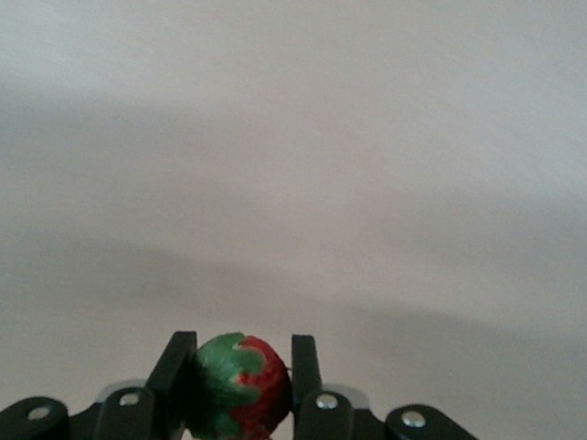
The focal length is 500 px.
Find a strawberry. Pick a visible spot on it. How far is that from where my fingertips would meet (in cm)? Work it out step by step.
Where the fingertips would meet: pixel (242, 380), depth: about 16.4 cm
Strawberry: pixel (236, 393), depth: about 12.7 cm
Ahead = object depth - fingertip depth = 12.7 - 16.4 = -3.7 cm
Right of the fingertips: about 0.1 cm
Down from the fingertips: about -1.1 cm
Straight-line distance = sqrt(ahead^2 + right^2 + down^2) = sqrt((-3.7)^2 + 0.1^2 + (-1.1)^2) = 3.9 cm
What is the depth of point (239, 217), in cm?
24.0
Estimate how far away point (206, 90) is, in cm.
23.4
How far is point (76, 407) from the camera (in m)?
0.262
